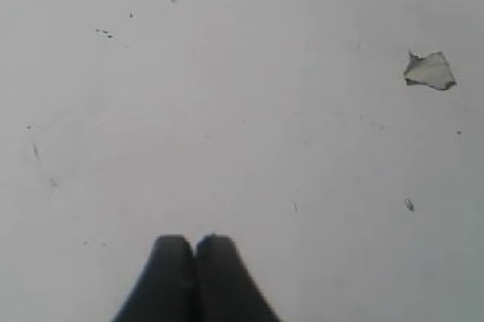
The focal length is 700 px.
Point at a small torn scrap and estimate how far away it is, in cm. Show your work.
Location: (430, 70)
Edge pixels: (404, 71), (451, 71)
Size in pixels = 451 - 404 = 47 px
True size ≈ 2.0 cm
Distance = focal length · true size / size in pixels = 700 · 2.0 / 47 = 29.8 cm
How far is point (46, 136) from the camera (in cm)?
27.5
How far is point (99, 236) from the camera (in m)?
0.246
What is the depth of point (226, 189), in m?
0.258
